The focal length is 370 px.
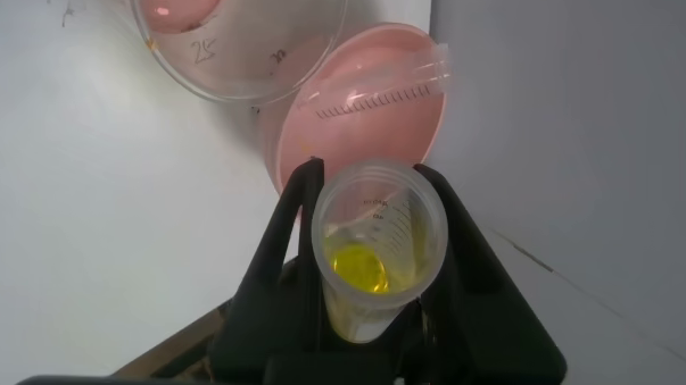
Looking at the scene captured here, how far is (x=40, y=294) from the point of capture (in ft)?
0.793

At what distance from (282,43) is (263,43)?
0.59 inches

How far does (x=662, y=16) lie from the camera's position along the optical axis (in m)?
0.208

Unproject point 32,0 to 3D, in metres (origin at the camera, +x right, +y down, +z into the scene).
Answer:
(-0.143, -0.088, 0.165)

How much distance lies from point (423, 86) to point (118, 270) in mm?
255

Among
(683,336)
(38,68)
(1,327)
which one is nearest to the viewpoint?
(38,68)

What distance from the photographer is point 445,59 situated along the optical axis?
241 mm

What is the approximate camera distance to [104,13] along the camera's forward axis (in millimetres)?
184

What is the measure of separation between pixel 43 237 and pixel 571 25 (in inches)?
14.44

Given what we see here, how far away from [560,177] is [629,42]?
11.8 centimetres

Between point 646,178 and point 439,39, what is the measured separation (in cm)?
19.8

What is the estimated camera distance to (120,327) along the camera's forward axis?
0.982 feet

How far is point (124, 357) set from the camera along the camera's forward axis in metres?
0.319

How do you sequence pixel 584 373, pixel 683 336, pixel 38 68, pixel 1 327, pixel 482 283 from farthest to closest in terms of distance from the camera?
pixel 584 373 > pixel 683 336 > pixel 1 327 > pixel 38 68 > pixel 482 283

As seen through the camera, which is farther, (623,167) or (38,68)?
(623,167)

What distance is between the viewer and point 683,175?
0.785 feet

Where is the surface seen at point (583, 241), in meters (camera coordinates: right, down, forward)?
(0.211, 0.043, 0.327)

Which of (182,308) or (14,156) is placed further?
(182,308)

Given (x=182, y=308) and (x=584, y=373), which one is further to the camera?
(x=584, y=373)

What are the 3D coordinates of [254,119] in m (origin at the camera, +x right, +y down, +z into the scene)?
(-0.066, -0.054, 0.273)

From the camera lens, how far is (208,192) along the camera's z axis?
28.3cm

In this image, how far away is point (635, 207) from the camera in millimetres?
275

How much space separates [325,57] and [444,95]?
0.387ft
